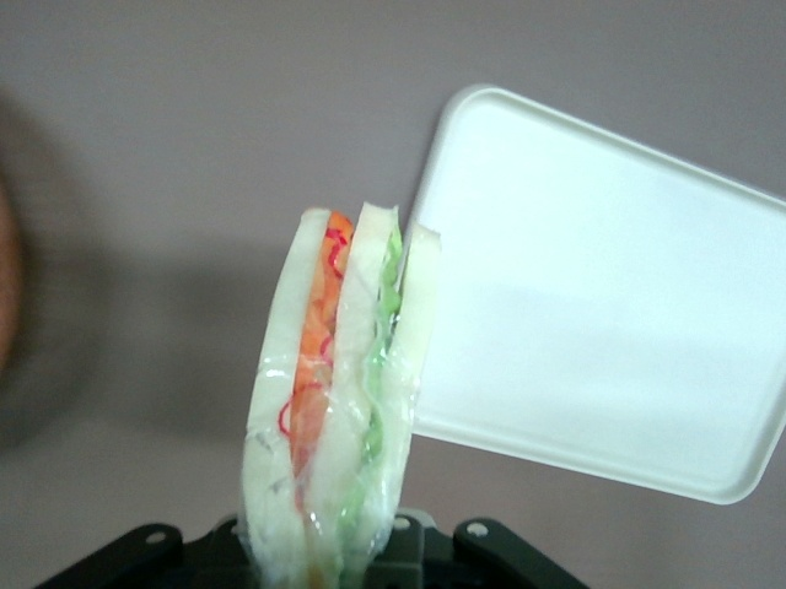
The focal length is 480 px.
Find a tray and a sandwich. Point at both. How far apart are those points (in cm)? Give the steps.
Tray: at (609, 340), depth: about 39.4 cm
Sandwich: at (350, 319), depth: about 13.3 cm
Difference in the image plane: about 19.2 cm
Depth difference = 39.4 - 13.3 = 26.1 cm
Straight-line distance = sqrt(difference in the image plane^2 + depth difference^2) = sqrt(19.2^2 + 26.1^2) = 32.4 cm
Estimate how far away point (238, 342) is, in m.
0.35
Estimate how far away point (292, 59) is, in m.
0.33
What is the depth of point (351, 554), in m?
0.11
